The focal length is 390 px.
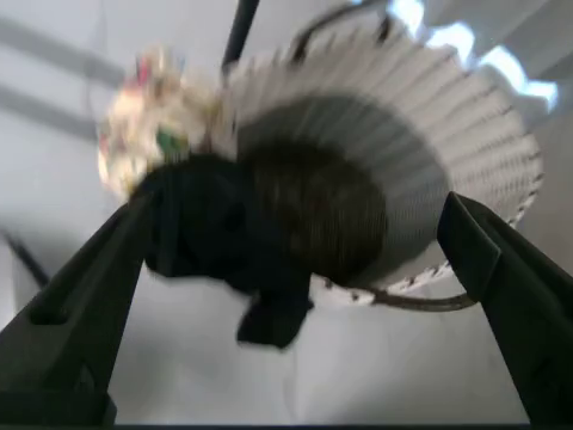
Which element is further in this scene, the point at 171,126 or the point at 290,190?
the point at 290,190

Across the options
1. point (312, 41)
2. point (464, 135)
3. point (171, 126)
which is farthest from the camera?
point (464, 135)

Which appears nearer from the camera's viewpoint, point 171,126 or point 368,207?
point 171,126

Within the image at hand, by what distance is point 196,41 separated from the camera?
95.5 cm

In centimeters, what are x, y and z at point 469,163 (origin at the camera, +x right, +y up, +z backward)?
(30.2, 8.6, -65.2)

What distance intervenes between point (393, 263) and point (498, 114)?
10.94 inches

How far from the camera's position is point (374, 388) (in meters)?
0.852

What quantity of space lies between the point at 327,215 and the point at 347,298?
0.520 m

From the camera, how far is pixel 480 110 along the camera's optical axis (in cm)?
59.3

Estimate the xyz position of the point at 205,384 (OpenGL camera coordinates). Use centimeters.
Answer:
(-15.7, -32.9, -74.2)

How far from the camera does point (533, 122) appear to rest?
1235 millimetres

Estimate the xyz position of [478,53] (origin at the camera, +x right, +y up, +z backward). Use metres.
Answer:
(0.597, 0.505, -1.227)

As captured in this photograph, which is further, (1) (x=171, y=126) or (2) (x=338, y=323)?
(2) (x=338, y=323)

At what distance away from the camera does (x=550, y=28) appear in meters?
1.090

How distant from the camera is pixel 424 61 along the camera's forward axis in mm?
560

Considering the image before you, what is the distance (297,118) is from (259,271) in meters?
0.389

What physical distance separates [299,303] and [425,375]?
2.169ft

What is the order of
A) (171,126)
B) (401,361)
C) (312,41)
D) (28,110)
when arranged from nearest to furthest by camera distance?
(171,126) → (312,41) → (28,110) → (401,361)

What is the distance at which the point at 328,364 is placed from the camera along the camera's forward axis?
833 mm

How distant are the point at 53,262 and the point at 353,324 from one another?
63.8 centimetres

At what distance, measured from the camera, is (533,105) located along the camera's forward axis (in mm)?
1301

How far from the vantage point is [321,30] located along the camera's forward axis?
43.5cm

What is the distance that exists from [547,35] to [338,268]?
0.922 meters
